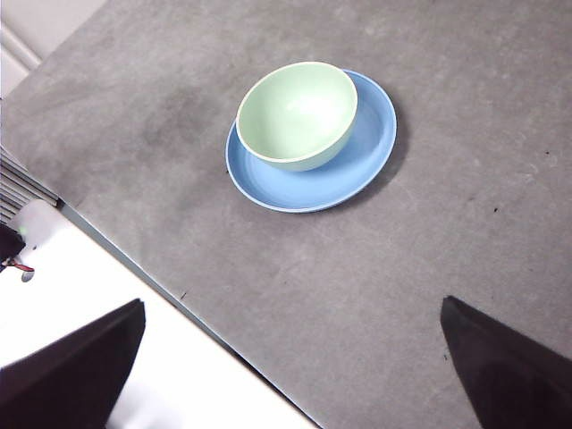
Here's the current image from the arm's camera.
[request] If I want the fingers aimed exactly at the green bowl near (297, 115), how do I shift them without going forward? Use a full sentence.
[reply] Before approaching the green bowl, the arm must first move 0.2 in to the right and 0.2 in up.
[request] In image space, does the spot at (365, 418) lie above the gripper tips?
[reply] No.
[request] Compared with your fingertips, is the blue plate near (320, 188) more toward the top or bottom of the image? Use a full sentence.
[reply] The blue plate near (320, 188) is closer to the top edge than the fingertips.
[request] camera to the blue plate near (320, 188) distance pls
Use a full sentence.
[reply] From the viewpoint of this photo, the blue plate is 17.5 in away.
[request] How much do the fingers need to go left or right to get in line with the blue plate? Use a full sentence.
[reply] The lateral move that lines the hand up with the blue plate is 1.2 in to the right.
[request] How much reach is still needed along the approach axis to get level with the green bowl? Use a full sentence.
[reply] Ignoring sideways offset, the green bowl is ahead of the fingertips along the gripper's pointing direction by 15.5 in.
